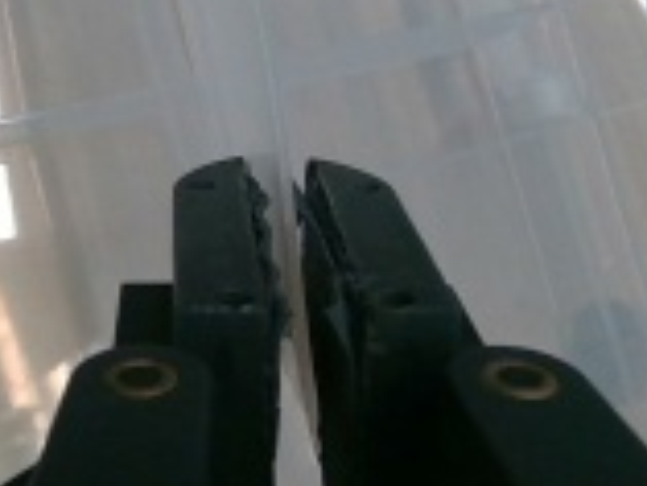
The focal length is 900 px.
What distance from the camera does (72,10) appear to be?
291 mm

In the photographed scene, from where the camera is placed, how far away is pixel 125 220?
294 millimetres

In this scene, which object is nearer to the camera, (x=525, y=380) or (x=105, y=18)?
(x=525, y=380)

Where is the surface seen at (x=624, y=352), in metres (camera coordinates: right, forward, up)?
(0.117, 0.381, -0.043)

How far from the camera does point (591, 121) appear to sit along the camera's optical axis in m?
0.38

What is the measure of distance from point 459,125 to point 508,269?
0.06 m

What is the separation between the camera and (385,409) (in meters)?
0.08

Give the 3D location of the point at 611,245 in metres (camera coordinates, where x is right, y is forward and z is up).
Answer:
(0.113, 0.379, 0.000)

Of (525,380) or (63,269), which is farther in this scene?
(63,269)

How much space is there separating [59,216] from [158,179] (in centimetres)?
3.7

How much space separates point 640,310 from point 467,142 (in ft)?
0.34

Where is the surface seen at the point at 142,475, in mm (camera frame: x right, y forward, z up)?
(-12, 60, -16)

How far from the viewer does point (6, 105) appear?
27.7 cm

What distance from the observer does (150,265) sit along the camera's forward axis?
0.971ft

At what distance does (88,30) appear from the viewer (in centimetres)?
29.3

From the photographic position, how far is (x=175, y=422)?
2.59 inches

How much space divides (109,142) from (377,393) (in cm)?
23.1

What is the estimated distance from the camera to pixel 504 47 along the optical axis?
1.174 feet

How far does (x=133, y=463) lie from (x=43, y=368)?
23.0cm
